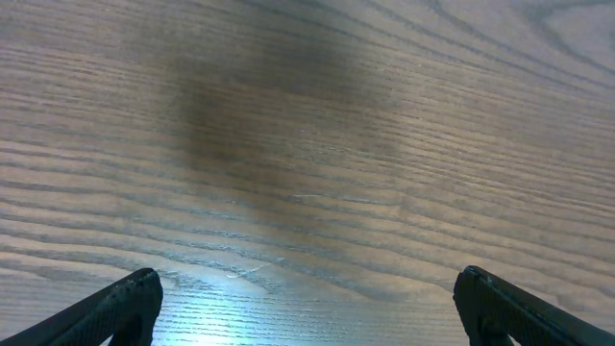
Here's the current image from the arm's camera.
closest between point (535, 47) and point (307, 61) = point (307, 61)
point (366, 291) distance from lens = 228 mm
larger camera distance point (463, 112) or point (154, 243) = point (463, 112)
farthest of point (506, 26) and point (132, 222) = point (506, 26)
